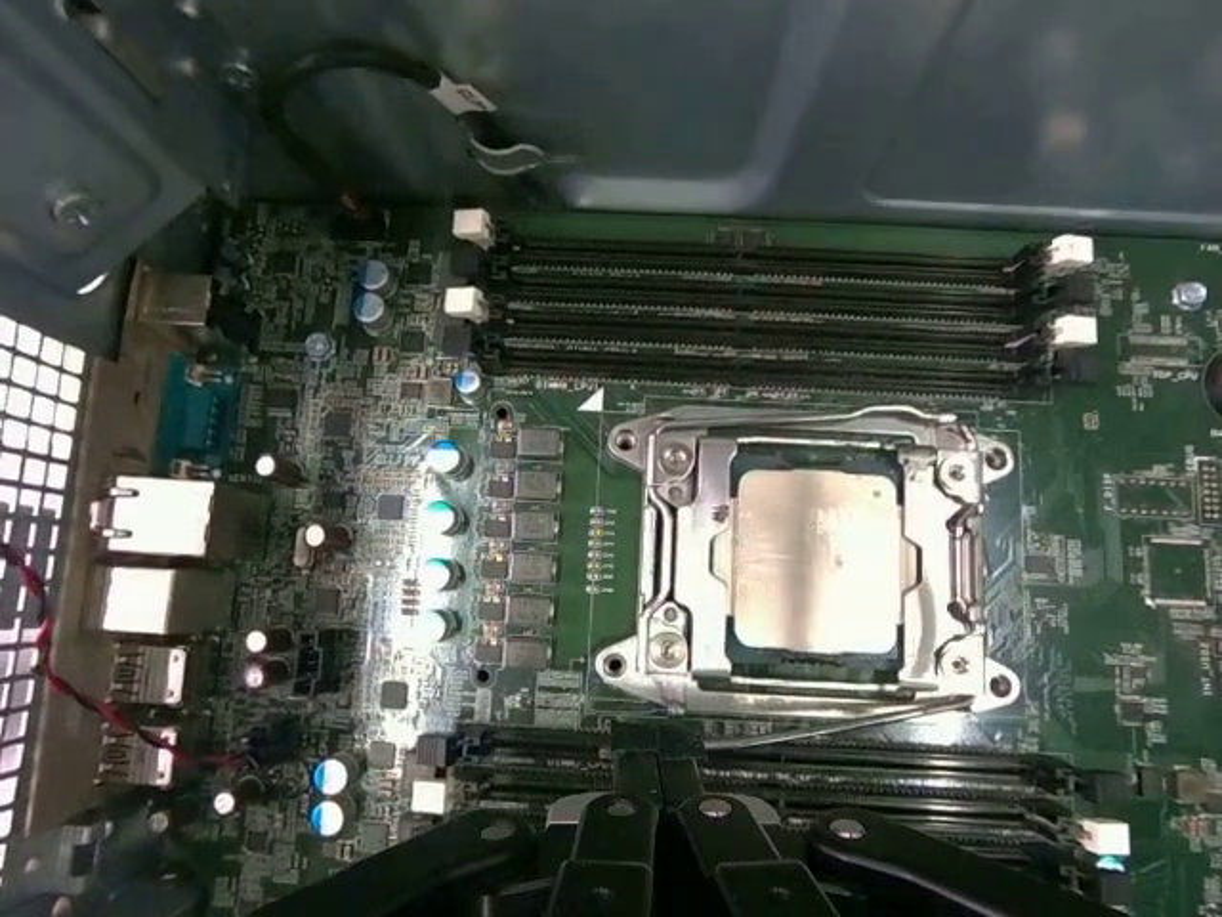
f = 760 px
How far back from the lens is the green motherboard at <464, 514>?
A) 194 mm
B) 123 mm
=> A
